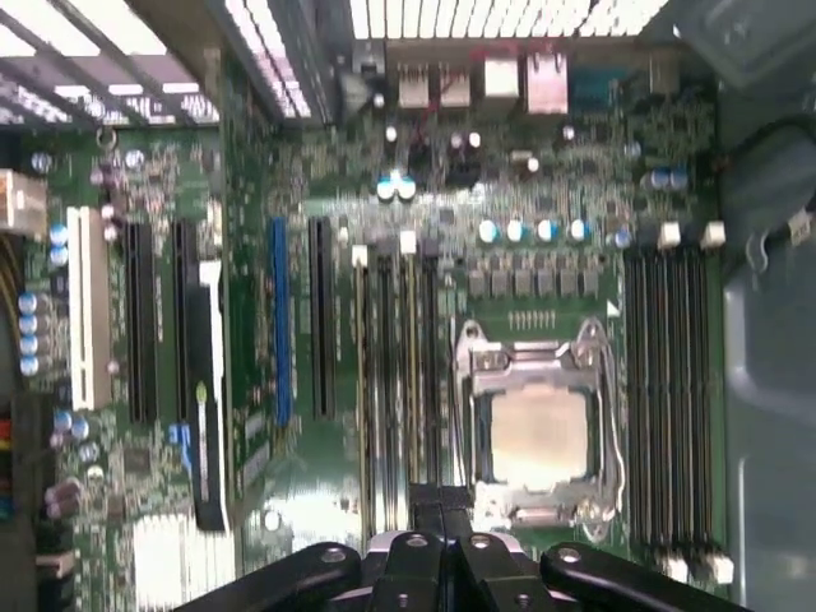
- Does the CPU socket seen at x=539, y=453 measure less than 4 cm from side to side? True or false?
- false
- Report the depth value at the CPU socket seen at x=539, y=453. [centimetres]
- 22.5 cm from the camera.
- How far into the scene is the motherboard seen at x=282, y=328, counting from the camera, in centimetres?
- Roughly 22.3 cm.
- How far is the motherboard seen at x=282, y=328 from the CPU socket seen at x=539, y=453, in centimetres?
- The distance is about 12.7 cm.
